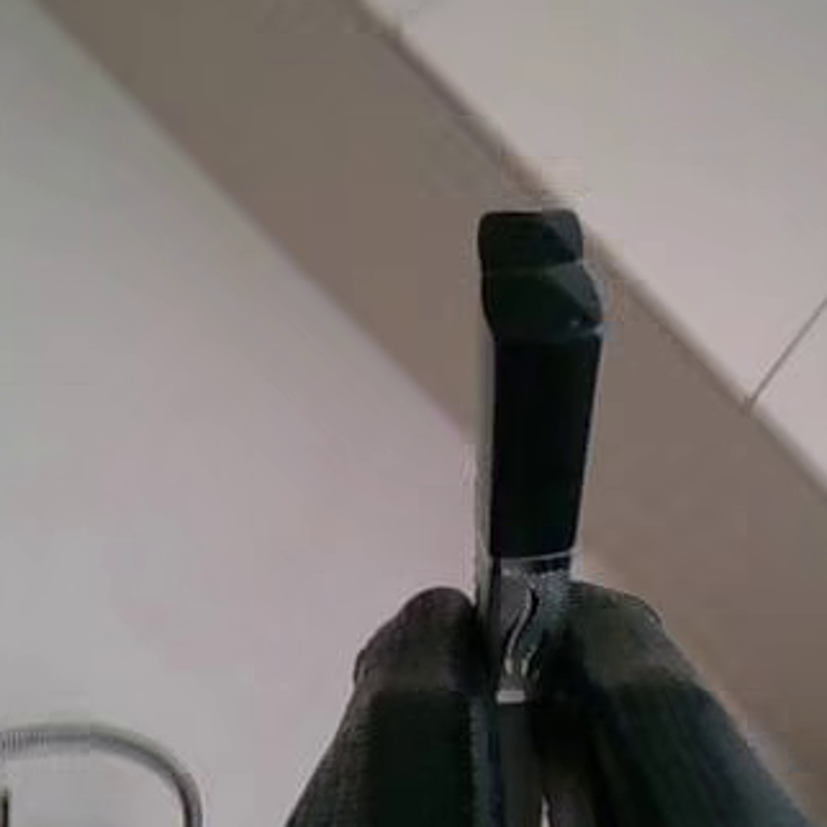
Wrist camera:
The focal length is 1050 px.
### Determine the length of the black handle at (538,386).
About 28 millimeters

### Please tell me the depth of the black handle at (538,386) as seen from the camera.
About 76 millimeters

